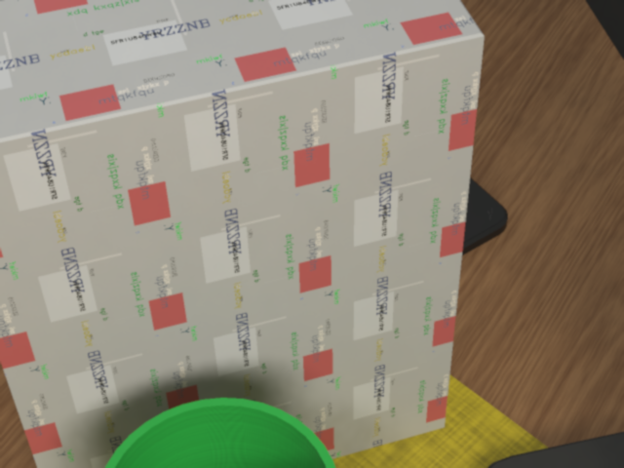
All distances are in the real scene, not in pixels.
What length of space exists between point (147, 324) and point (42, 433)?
6.3 cm

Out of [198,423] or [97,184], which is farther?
[198,423]

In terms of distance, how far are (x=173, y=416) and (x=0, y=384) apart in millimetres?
162

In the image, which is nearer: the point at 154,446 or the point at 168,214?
the point at 168,214

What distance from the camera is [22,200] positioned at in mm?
355

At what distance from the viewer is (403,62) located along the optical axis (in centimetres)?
36.2

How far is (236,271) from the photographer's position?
0.405 meters

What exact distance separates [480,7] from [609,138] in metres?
0.129

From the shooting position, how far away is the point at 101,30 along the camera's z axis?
14.53 inches

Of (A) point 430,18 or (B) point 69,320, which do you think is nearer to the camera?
(A) point 430,18

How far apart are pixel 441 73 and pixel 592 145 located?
28.6cm

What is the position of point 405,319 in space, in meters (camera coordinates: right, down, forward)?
(0.035, 0.032, 0.453)

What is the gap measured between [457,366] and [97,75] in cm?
24.8

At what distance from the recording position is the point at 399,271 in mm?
432

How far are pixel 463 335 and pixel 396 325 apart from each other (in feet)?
0.347

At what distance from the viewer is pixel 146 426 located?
40.3cm

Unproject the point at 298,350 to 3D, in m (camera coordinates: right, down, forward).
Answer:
(-0.005, 0.043, 0.447)

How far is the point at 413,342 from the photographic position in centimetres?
46.6

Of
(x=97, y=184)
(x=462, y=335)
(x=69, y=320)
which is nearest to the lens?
(x=97, y=184)

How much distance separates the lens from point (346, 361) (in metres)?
0.461

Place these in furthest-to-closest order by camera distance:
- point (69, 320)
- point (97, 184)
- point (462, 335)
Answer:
point (462, 335) > point (69, 320) > point (97, 184)

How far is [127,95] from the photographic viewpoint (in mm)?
349

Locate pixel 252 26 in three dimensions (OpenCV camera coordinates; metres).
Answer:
(-0.018, -0.063, 0.369)
